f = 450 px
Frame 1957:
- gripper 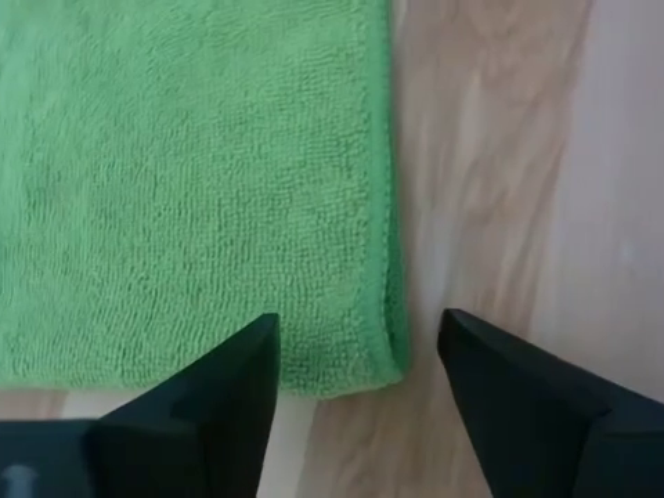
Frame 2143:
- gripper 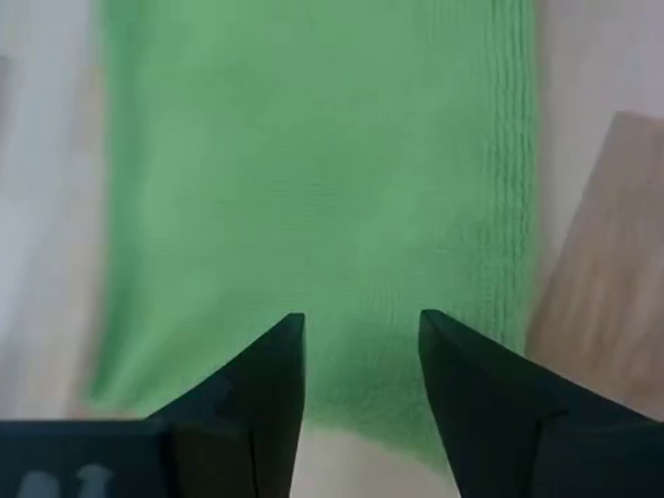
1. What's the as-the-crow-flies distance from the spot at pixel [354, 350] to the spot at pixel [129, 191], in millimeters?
117mm
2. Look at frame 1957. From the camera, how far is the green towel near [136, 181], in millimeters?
134mm
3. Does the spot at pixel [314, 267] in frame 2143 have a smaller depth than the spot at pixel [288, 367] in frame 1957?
No
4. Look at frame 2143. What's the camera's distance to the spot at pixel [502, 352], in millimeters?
82mm
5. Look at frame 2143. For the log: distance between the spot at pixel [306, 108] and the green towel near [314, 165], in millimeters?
20mm
